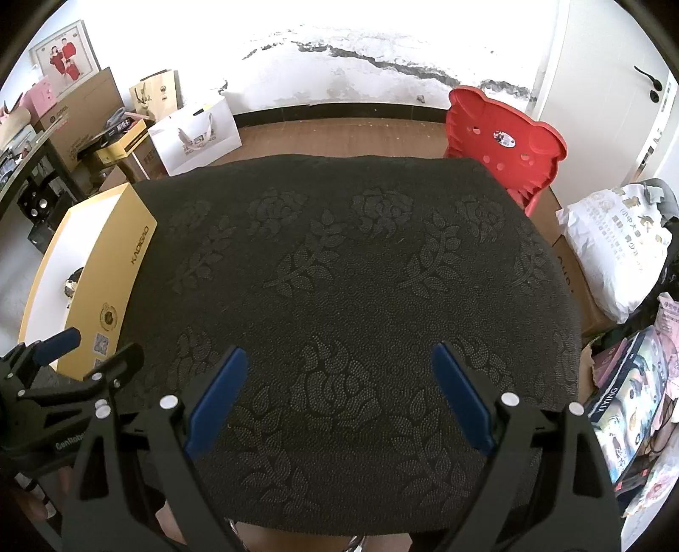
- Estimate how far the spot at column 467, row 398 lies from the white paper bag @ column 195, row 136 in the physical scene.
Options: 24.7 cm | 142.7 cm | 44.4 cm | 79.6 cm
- 142.7 cm
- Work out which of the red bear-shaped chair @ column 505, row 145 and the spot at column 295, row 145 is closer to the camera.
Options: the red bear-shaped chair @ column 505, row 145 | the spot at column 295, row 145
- the red bear-shaped chair @ column 505, row 145
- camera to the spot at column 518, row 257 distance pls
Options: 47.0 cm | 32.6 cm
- 32.6 cm
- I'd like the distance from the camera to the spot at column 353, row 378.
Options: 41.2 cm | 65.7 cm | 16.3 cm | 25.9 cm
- 25.9 cm
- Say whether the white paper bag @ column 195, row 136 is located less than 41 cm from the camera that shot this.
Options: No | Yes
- No
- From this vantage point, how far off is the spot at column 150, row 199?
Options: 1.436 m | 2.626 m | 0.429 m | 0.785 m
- 0.429 m
